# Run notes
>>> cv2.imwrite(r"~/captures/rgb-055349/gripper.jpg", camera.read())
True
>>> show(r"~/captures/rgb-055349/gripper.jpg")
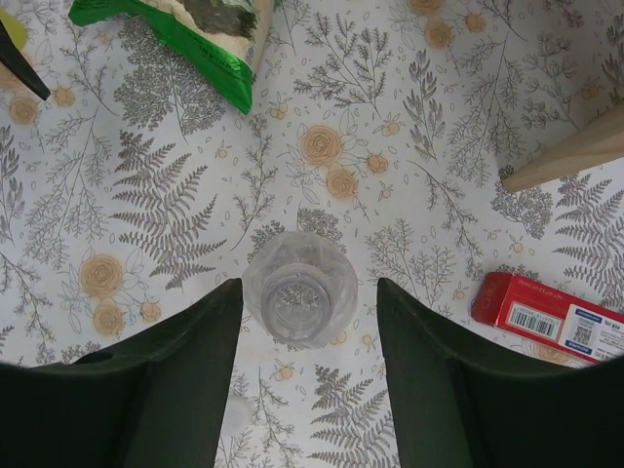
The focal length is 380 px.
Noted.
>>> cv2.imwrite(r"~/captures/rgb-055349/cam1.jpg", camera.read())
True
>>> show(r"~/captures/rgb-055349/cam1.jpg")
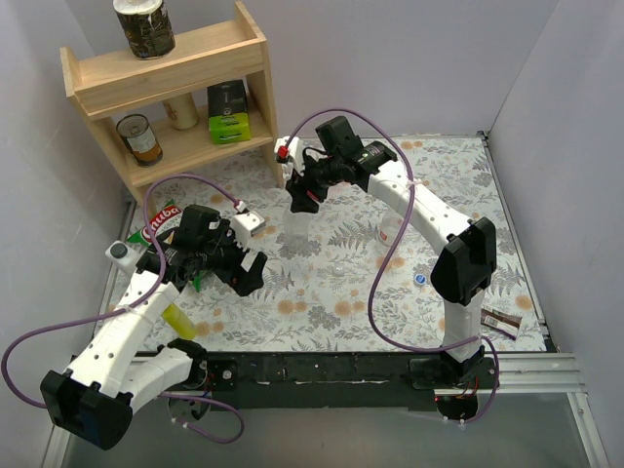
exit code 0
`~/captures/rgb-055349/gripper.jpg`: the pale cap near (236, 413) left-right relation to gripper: left
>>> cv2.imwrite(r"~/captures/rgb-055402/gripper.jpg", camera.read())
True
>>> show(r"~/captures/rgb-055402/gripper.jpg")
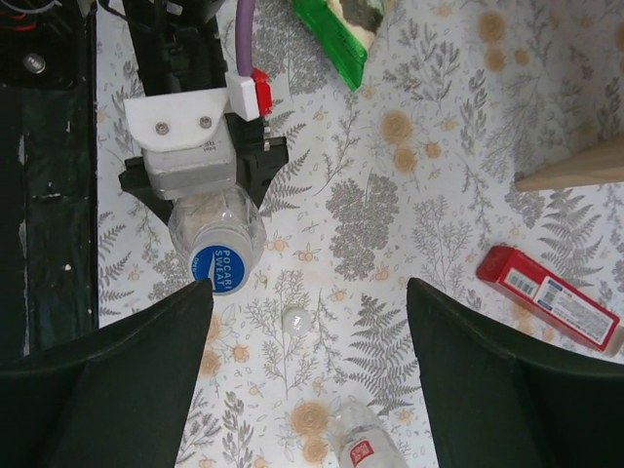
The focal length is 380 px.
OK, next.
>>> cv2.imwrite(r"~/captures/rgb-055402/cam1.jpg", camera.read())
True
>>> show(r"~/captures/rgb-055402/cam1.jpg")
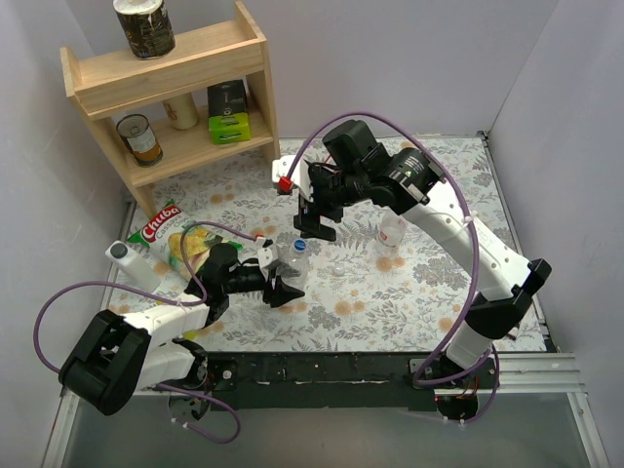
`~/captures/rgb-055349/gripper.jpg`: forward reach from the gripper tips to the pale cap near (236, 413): 0.019 m
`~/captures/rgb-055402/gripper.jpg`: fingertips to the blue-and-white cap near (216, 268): 0.052 m
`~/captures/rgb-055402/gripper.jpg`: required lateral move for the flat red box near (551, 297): right
